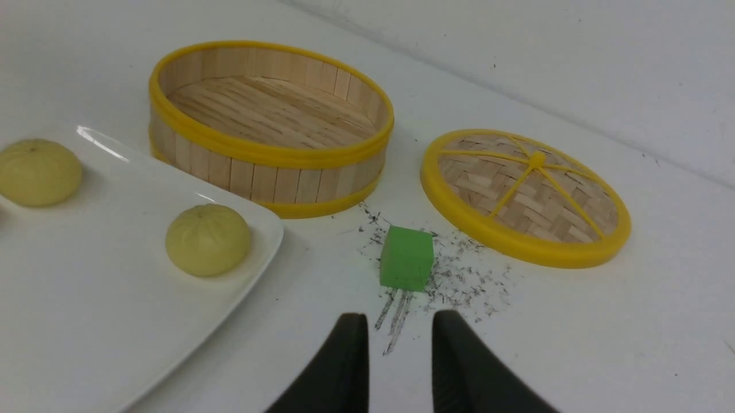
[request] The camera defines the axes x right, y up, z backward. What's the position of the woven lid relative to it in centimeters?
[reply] (13.4, 1.9, -49.7)
